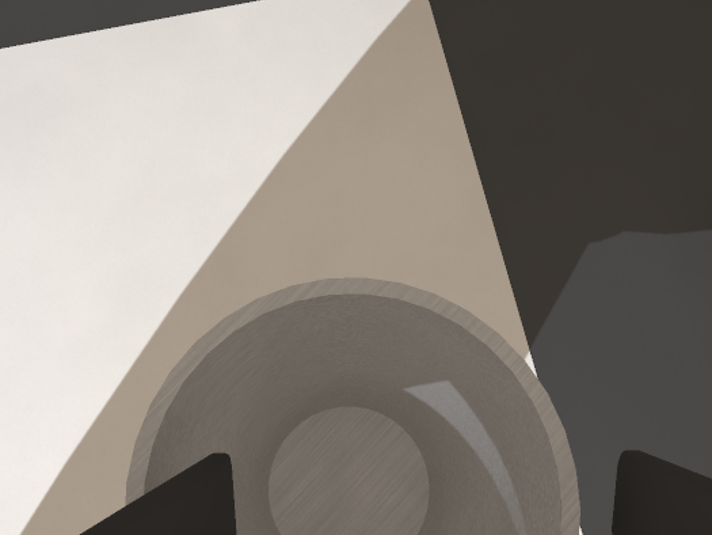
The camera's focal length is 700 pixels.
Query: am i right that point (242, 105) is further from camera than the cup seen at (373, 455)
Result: yes
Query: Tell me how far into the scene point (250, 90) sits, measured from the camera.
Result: Roughly 24.1 centimeters.
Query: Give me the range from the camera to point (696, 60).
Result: Roughly 24.8 centimeters.
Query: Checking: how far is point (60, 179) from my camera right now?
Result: Roughly 23.1 centimeters from the viewpoint.
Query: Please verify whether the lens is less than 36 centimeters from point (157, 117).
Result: yes
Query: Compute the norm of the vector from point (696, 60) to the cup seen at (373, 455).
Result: It comes to 17.5 centimeters.
